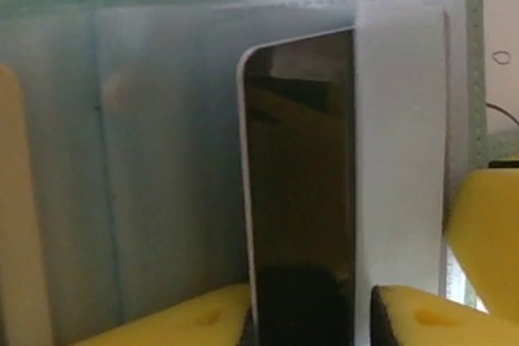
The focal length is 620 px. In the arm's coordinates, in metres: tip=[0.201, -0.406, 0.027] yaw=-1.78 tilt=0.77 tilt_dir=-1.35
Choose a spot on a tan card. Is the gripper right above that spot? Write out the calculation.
Tan card: at (5, 184)
Where the gripper would land: (319, 313)
Error right in the image ≈ -0.041 m
Error up in the image ≈ 0.028 m
Image right, in the arm's axes = (cos(yaw), sin(yaw)) = (cos(-1.78), sin(-1.78)) = (-0.208, -0.978)
Image up, in the arm's axes = (-sin(yaw), cos(yaw)) = (0.978, -0.208)
Move = error right * image right + error up * image up = -0.041 * (-0.208, -0.978) + 0.028 * (0.978, -0.208) = (0.036, 0.034) m
Goal = tip + move = (0.201, -0.406) + (0.036, 0.034) = (0.237, -0.372) m
Distance to move = sqrt(0.036^2 + 0.034^2) = 0.050 m
Lined up (within 0.02 m)? 0.050 >= 0.02, so no
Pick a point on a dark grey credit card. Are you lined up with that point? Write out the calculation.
Dark grey credit card: at (299, 184)
Where the gripper would land: (319, 313)
Error right in the image ≈ -0.005 m
Error up in the image ≈ 0.022 m
Image right, in the arm's axes = (cos(yaw), sin(yaw)) = (cos(-1.78), sin(-1.78)) = (-0.208, -0.978)
Image up, in the arm's axes = (-sin(yaw), cos(yaw)) = (0.978, -0.208)
Move = error right * image right + error up * image up = -0.005 * (-0.208, -0.978) + 0.022 * (0.978, -0.208) = (0.023, 0.000) m
Goal = tip + move = (0.201, -0.406) + (0.023, 0.000) = (0.224, -0.406) m
Distance to move = sqrt(0.023^2 + 0.000^2) = 0.023 m
Lined up (within 0.02 m)? 0.023 >= 0.02, so no
